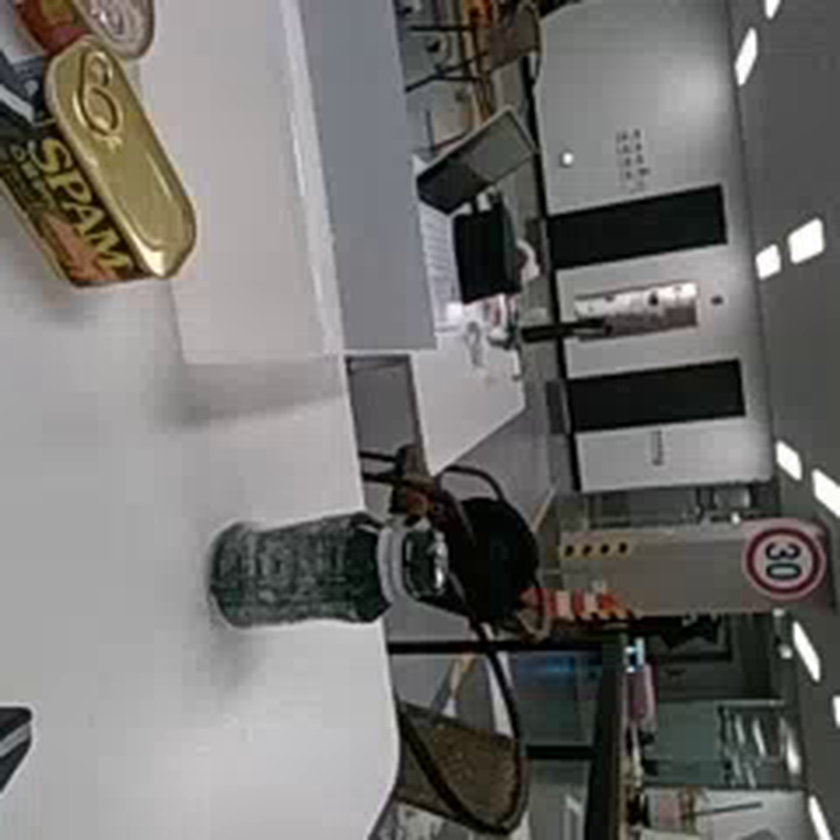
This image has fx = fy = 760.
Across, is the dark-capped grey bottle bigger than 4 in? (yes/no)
no
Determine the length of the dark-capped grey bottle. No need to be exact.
5 in
